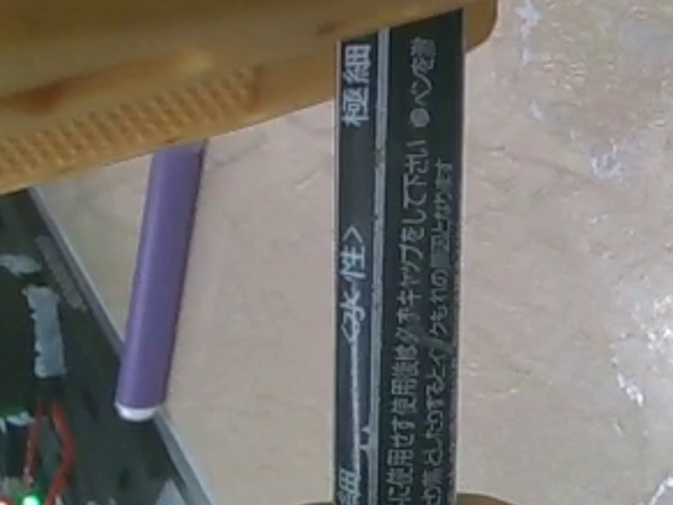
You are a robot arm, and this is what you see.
[request] The spot at pixel (x=353, y=111) and the spot at pixel (x=174, y=294): which is further from the camera?
[reply] the spot at pixel (x=174, y=294)
[request] I'm wondering how far the spot at pixel (x=379, y=151) is from the spot at pixel (x=406, y=420). Report lengths in centimetres.
[reply] approximately 1.9 centimetres
[request] How far off is the spot at pixel (x=616, y=294) from whoever took this picture (centimetres)?
[reply] approximately 17.9 centimetres
[request] What's the spatial distance between the spot at pixel (x=91, y=247) and the spot at pixel (x=427, y=187) (centimetres)?
[reply] approximately 31.9 centimetres
[request] Depth of the spot at pixel (x=91, y=247) minus depth of the spot at pixel (x=427, y=187) (centimetres)?
[reply] approximately 30.2 centimetres
[request] How far does the spot at pixel (x=174, y=294) sit from the spot at pixel (x=616, y=294) (centimetres)?
[reply] approximately 16.9 centimetres
[request] what depth is the spot at pixel (x=379, y=151) at
Report lengths in centimetres.
[reply] approximately 6.2 centimetres
[request] What distance separates the spot at pixel (x=406, y=420) from the camera (centimetres)?
[reply] approximately 6.5 centimetres
